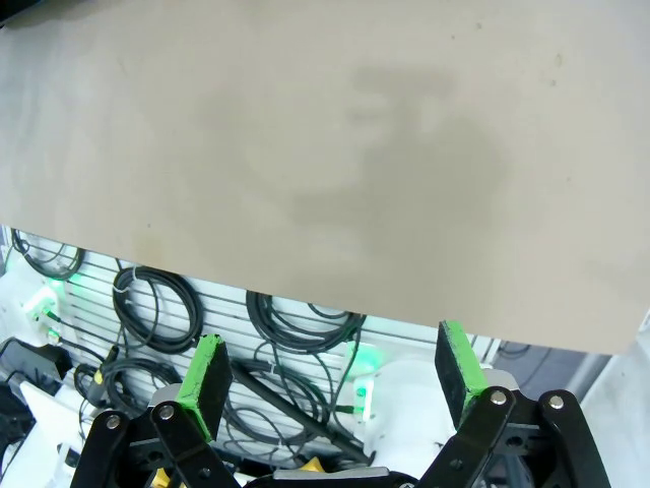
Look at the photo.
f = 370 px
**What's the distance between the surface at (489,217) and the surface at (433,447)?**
~294 millimeters

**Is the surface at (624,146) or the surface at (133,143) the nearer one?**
It's the surface at (624,146).

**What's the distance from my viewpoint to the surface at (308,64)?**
It's roughly 287 millimeters from the lens.

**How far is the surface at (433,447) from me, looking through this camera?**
408 millimeters from the camera.

